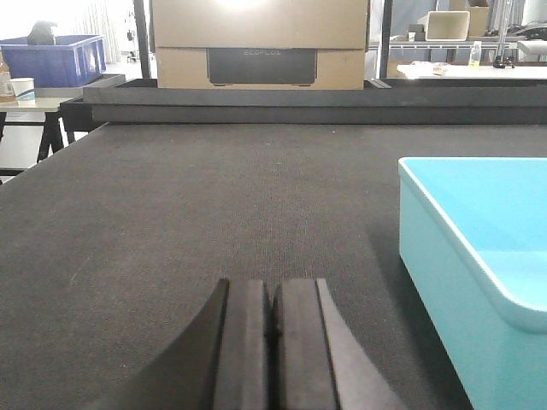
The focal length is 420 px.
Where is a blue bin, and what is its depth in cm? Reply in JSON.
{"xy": [71, 63], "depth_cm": 145.8}
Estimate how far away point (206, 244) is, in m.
0.461
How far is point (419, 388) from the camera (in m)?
0.281
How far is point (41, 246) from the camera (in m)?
0.462
